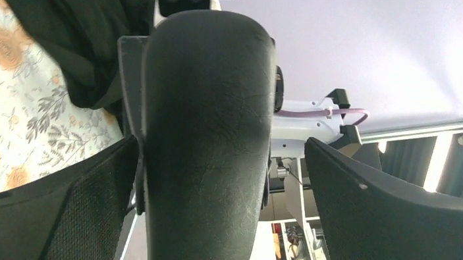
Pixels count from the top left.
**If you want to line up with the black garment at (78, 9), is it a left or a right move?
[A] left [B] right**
A

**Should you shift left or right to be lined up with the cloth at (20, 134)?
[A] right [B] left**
B

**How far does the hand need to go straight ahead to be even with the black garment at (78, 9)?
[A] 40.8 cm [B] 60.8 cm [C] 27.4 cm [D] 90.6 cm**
C

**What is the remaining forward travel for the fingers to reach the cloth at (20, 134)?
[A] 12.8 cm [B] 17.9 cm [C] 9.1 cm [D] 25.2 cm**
C

